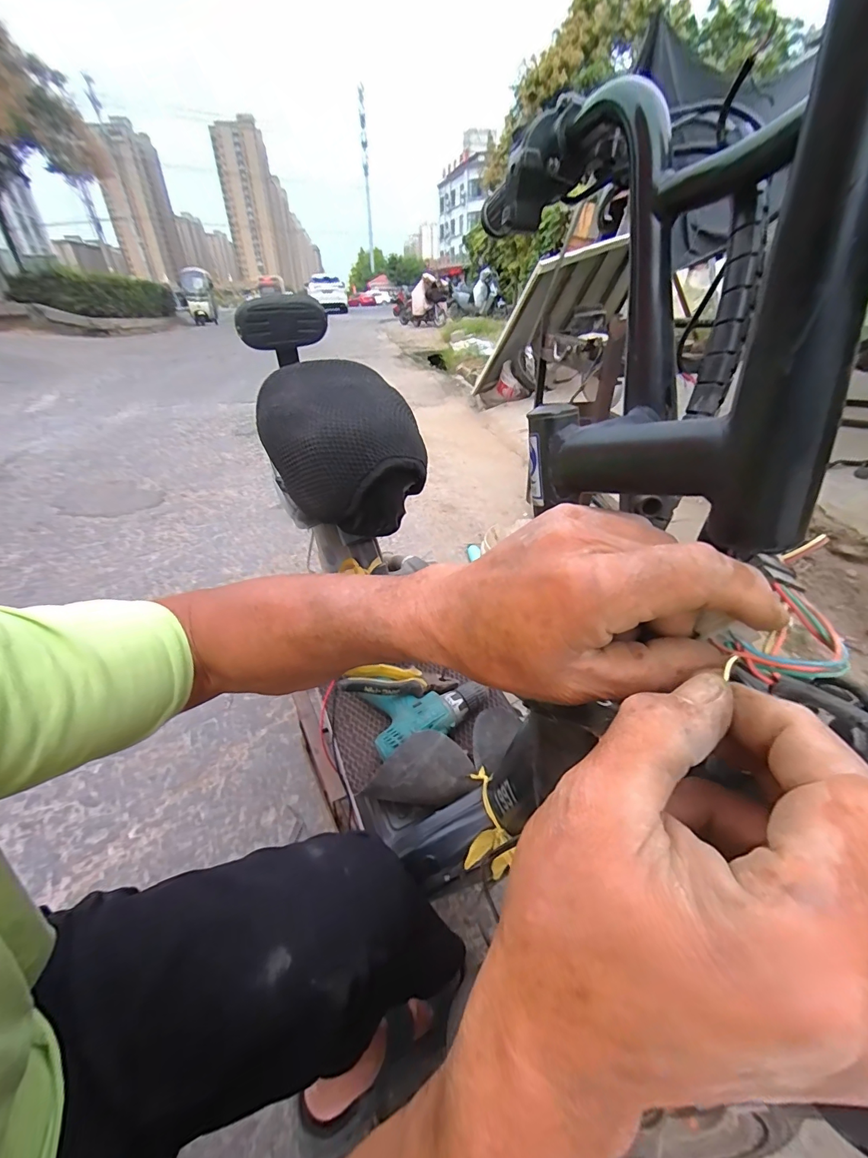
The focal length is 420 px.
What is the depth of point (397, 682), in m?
0.622
